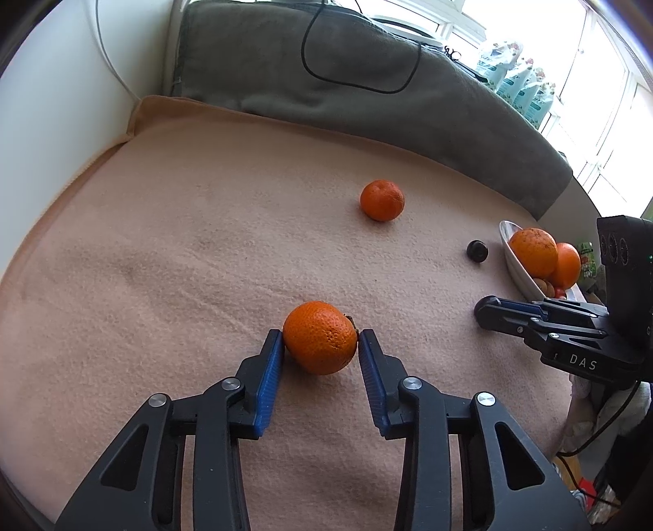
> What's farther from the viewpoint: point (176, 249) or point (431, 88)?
point (431, 88)
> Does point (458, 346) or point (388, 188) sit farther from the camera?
point (388, 188)
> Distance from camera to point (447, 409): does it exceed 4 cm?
yes
